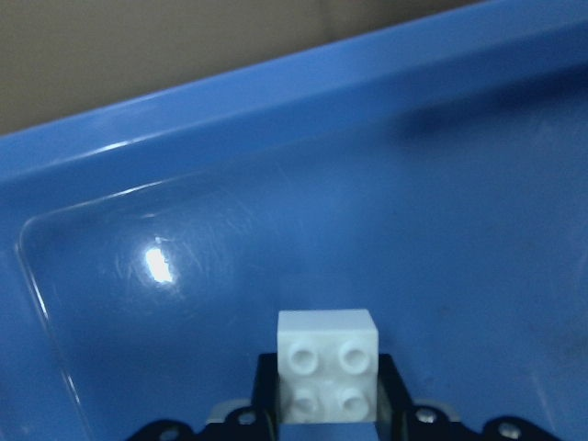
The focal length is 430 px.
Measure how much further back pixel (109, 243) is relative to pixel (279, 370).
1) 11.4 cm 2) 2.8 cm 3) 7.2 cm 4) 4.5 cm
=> 2)
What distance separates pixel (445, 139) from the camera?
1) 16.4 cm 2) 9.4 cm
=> 1)
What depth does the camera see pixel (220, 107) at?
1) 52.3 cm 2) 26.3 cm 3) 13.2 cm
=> 3)
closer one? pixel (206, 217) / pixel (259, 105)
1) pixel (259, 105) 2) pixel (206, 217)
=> 1)
